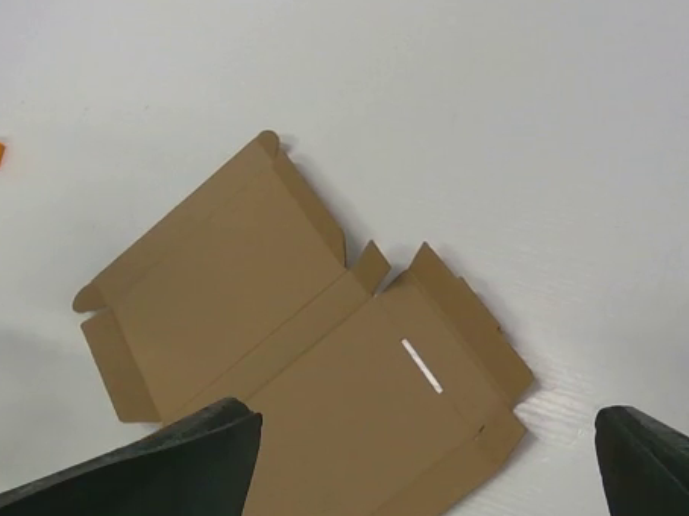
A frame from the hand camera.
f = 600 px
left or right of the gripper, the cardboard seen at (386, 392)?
left
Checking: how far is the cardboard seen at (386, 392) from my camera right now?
16.8 inches
